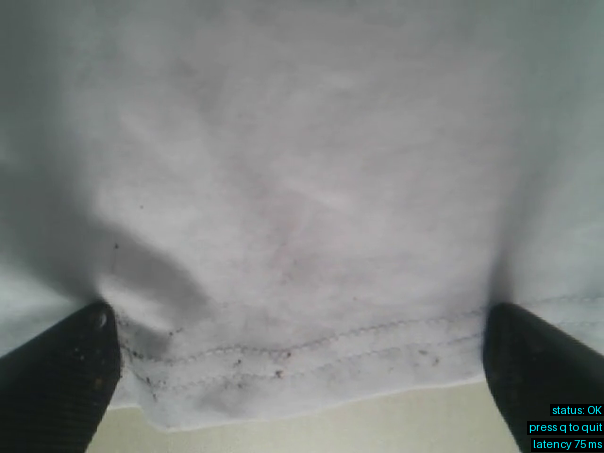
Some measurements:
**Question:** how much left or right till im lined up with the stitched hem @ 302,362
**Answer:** left by 0.1 cm

